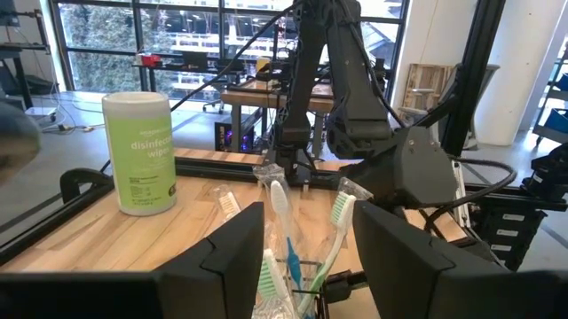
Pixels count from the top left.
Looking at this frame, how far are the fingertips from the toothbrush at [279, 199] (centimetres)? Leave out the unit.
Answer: 14.6
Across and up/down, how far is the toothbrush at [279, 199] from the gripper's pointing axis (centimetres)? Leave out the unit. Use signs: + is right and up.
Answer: -1.7, -6.2
